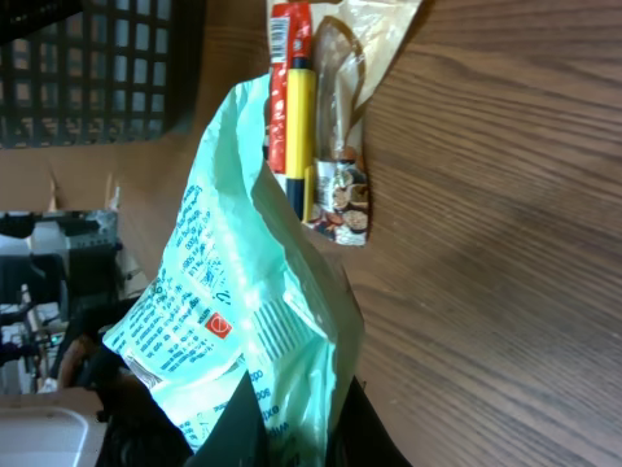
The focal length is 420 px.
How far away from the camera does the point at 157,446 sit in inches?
15.34

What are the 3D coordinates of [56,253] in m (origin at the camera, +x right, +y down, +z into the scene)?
(-2.397, 0.189, 3.909)

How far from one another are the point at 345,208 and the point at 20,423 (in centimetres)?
30.4

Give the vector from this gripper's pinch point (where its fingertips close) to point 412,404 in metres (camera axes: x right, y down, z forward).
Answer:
(0.073, 0.086, 0.202)

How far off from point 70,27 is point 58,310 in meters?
3.74

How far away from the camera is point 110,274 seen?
3745 mm

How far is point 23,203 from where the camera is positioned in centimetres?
78.2

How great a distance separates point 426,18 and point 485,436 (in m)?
0.26

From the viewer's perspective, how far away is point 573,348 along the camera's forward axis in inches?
8.42

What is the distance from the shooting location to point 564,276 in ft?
0.70

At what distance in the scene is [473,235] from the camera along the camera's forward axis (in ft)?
0.83

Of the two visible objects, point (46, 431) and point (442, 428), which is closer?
point (442, 428)

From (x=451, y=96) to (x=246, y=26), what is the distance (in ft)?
0.87

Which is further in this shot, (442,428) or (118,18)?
(118,18)

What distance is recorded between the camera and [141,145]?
2.361ft

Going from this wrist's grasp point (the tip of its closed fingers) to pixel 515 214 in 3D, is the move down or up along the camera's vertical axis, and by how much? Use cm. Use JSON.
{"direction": "up", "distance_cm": 4.5}

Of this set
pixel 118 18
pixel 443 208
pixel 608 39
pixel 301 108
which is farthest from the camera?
pixel 118 18

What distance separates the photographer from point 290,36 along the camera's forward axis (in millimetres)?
298

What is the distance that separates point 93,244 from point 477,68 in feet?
13.60

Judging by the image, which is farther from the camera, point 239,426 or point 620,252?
point 620,252

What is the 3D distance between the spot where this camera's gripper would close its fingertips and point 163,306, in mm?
41

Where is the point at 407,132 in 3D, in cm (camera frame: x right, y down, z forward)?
(6.5, -6.8, 28.5)

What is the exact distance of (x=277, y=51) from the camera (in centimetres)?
30.9

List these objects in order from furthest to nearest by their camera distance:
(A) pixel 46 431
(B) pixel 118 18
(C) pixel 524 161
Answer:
1. (B) pixel 118 18
2. (A) pixel 46 431
3. (C) pixel 524 161

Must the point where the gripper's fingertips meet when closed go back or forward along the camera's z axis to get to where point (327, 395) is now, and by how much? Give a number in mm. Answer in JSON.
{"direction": "back", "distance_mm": 21}

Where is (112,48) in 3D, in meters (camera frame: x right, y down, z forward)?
(-0.212, -0.197, 0.442)

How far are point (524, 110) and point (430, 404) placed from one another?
19.4cm
